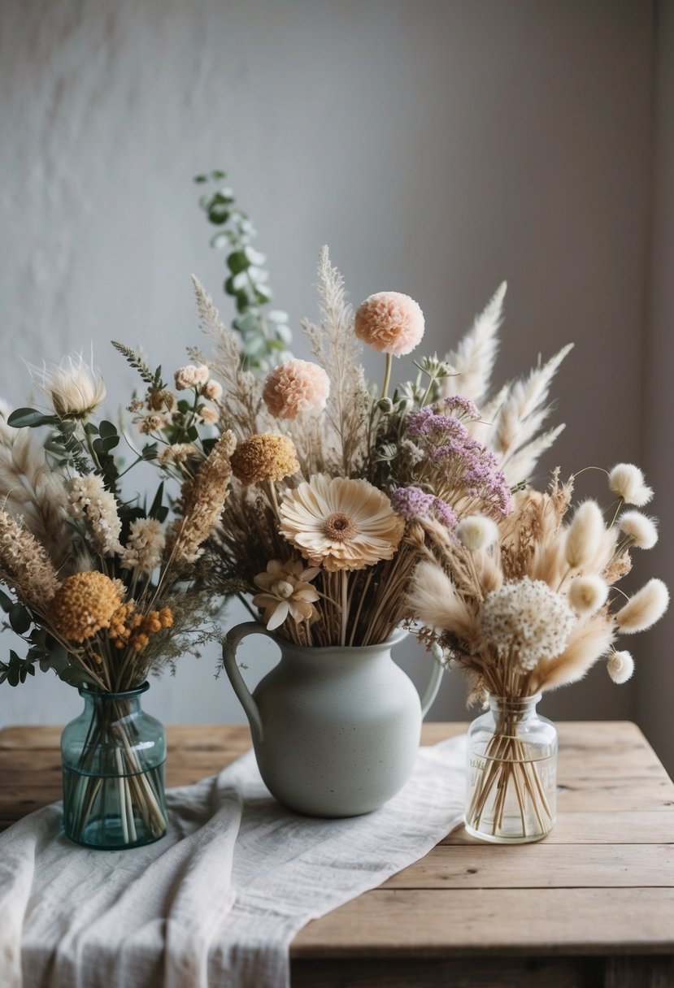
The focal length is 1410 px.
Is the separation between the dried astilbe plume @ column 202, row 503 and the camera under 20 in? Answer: no
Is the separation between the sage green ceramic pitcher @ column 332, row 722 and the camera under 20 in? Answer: no
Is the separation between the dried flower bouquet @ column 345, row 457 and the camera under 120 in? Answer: yes
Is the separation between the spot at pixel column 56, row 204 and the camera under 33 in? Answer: no
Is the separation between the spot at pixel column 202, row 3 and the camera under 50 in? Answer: no
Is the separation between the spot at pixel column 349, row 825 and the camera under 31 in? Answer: no
